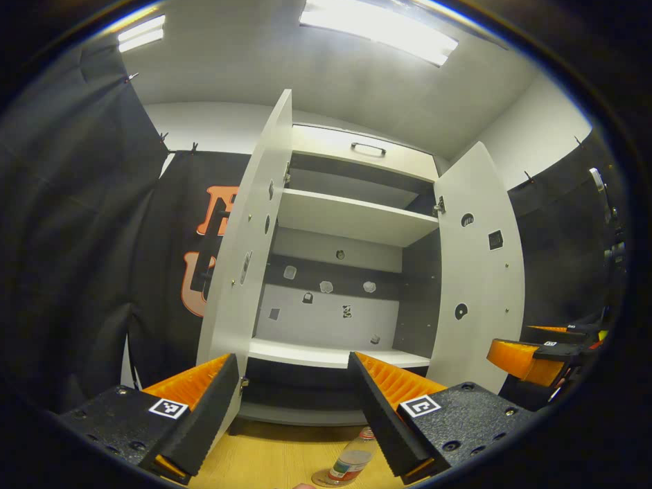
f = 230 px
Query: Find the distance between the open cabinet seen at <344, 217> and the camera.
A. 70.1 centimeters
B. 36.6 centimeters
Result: A. 70.1 centimeters
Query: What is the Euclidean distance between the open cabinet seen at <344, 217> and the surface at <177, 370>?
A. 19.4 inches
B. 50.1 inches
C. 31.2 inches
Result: B. 50.1 inches
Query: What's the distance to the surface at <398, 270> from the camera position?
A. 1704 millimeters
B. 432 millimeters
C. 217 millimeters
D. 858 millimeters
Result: D. 858 millimeters
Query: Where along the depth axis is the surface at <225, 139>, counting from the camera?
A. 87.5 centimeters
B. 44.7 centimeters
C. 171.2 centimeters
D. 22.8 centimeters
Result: C. 171.2 centimeters
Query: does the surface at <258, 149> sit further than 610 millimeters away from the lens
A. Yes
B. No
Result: B. No
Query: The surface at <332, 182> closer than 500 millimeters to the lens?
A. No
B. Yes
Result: A. No
